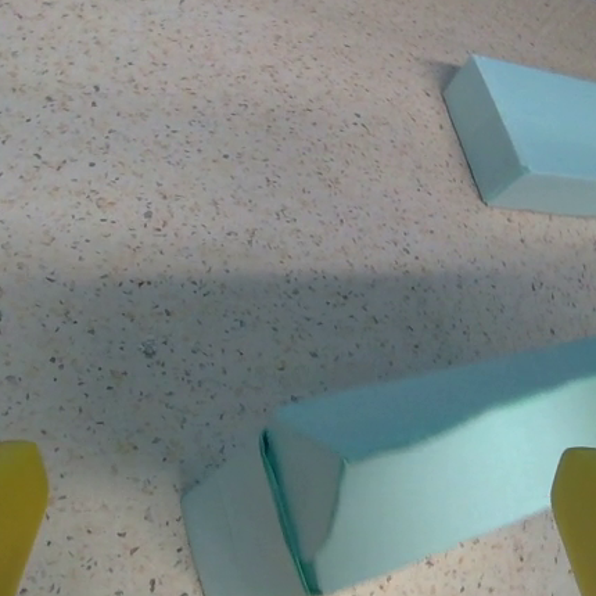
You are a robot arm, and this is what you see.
Q: In the image, should the paper box at column 366, row 480 move up or down to reach the light blue box at column 555, row 143?
A: up
Q: In terms of the image's left and right, which way does the light blue box at column 555, row 143 go to reach the paper box at column 366, row 480?
A: left
Q: Destination is the light blue box at column 555, row 143. Moving the paper box at column 366, row 480 there: closer to the camera or farther from the camera?
A: farther
